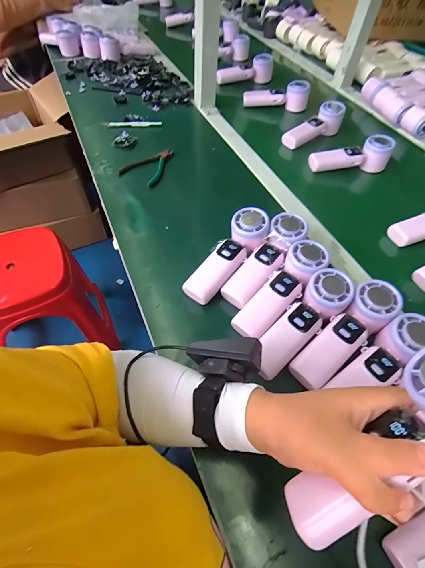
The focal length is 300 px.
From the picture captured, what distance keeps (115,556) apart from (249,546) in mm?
162

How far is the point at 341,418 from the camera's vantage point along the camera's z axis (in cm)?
20.2

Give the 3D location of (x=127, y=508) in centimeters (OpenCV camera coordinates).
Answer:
(-5.3, 14.1, 18.6)

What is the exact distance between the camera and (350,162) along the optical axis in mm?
614

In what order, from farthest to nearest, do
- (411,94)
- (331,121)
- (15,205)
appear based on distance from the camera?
(15,205) → (411,94) → (331,121)

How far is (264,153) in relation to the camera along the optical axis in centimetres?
93.0

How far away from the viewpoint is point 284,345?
1.154 ft

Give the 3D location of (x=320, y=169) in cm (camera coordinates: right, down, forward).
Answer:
(22.5, -23.8, 61.9)

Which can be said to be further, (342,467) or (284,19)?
(284,19)

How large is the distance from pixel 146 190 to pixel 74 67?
0.605m

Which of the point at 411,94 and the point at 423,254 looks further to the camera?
the point at 411,94

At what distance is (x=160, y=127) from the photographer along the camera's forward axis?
707 mm

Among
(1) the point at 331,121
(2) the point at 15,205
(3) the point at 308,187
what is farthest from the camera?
(2) the point at 15,205

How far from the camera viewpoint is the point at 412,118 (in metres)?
0.720

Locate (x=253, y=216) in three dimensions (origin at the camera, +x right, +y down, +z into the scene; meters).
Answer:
(0.062, -0.101, 0.445)

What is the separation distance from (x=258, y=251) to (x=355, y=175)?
38.5cm

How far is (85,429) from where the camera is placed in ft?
0.714

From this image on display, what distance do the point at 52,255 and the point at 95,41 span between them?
628 millimetres

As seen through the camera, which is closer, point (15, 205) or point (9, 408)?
point (9, 408)

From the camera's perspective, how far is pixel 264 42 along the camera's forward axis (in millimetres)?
1132

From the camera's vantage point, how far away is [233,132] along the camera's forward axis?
729 mm

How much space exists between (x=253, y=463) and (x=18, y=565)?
0.281 m

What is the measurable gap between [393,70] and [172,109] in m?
0.677
